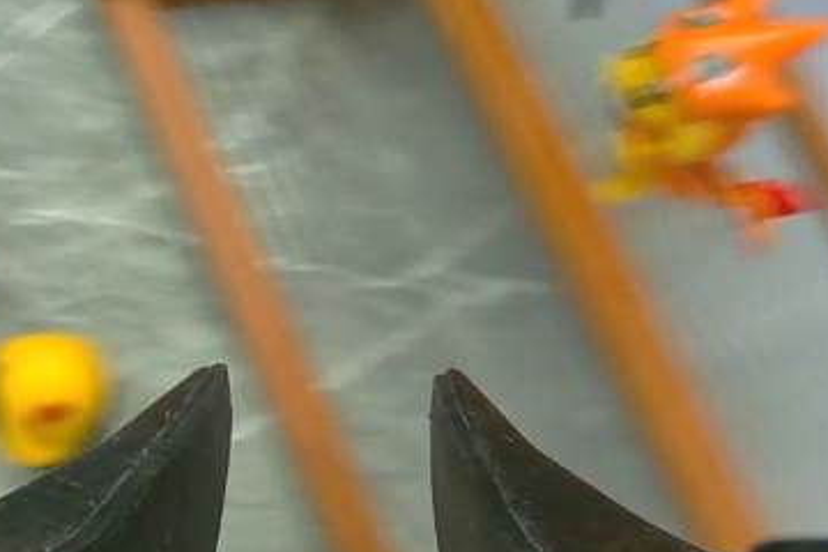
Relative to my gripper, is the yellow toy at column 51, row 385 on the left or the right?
left
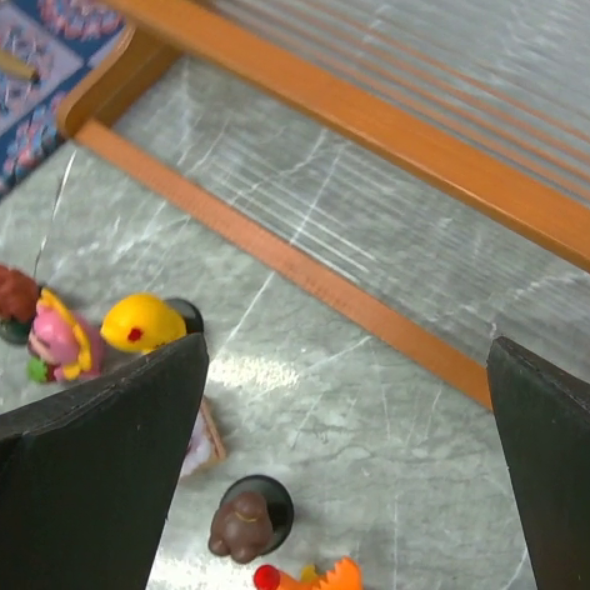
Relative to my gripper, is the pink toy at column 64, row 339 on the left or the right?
left
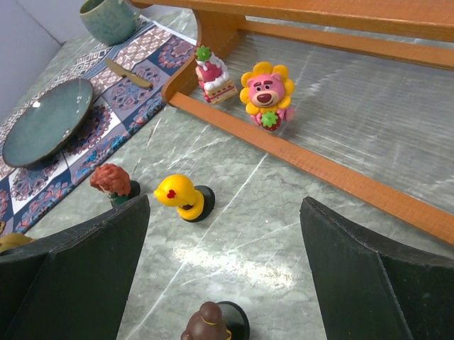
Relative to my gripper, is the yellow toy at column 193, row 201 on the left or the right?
left
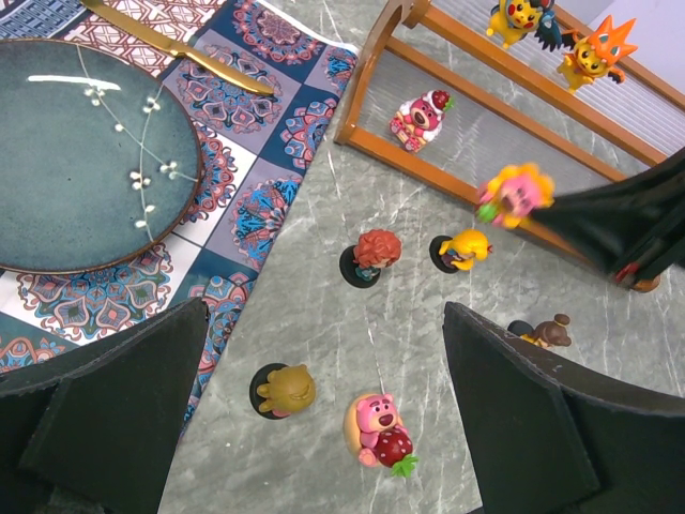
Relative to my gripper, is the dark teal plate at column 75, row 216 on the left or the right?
left
